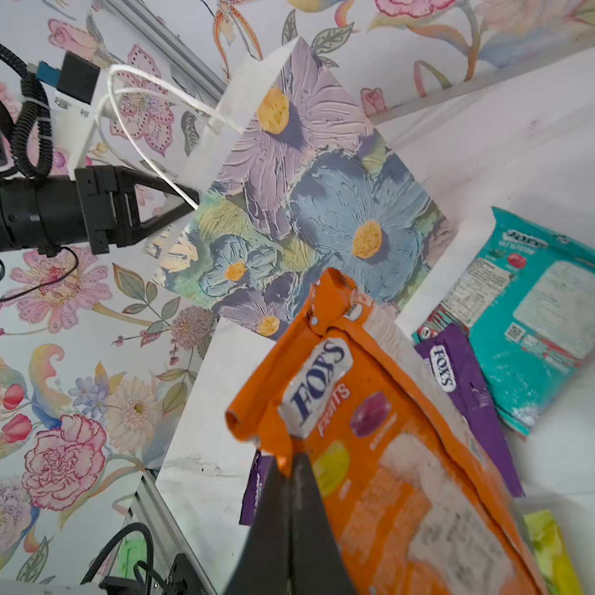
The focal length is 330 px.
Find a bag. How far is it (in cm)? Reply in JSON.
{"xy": [314, 199], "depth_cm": 28.7}
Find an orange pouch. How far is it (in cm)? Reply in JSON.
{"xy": [343, 397], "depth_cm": 9.9}
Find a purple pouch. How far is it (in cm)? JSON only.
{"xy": [446, 352], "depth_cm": 32.2}
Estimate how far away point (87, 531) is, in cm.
63.6
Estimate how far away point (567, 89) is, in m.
0.363
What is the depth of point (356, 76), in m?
0.573
